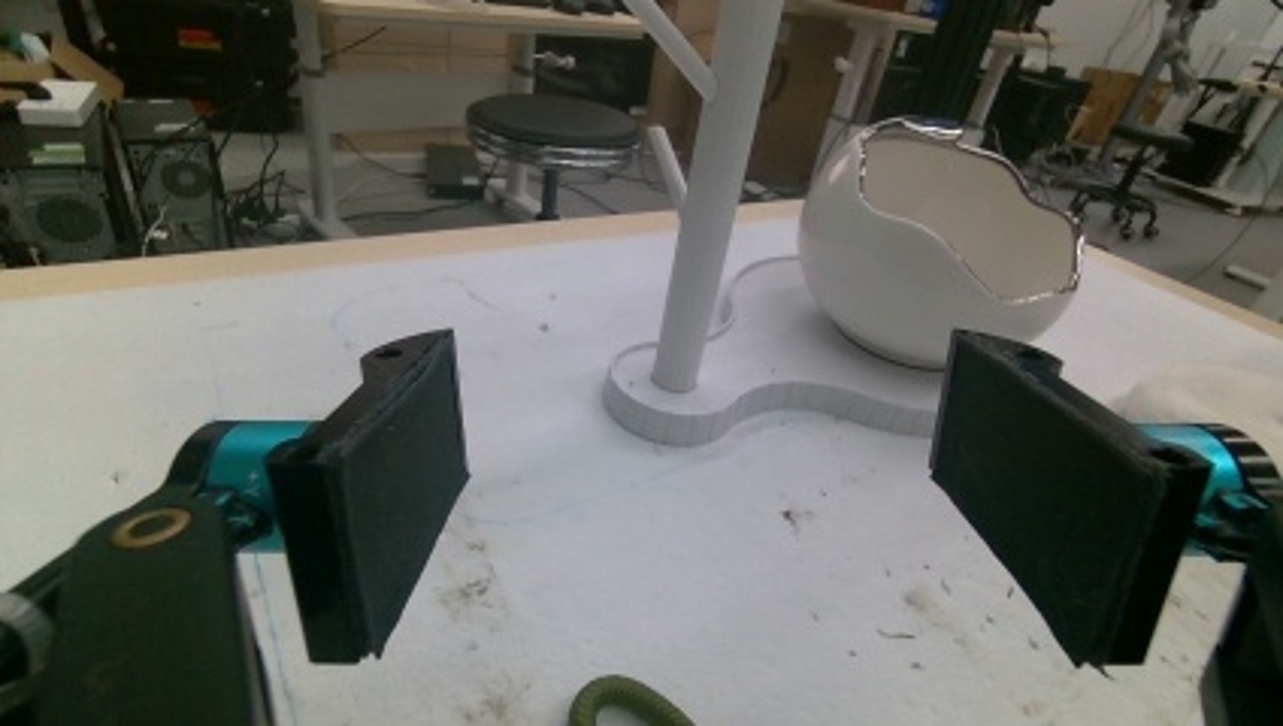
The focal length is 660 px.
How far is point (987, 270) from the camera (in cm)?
35.6
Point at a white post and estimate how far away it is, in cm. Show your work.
Location: (682, 304)
Edge pixels: (687, 187), (737, 198)
Size in pixels = sqrt((737 - 687)^2 + (198 - 187)^2) = 51 px
Actual size ≈ 1.9 cm
Distance = focal length * actual size / size in pixels = 660 * 1.9 / 51 = 24.6 cm
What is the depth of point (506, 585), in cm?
20.0
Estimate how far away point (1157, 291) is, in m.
0.54
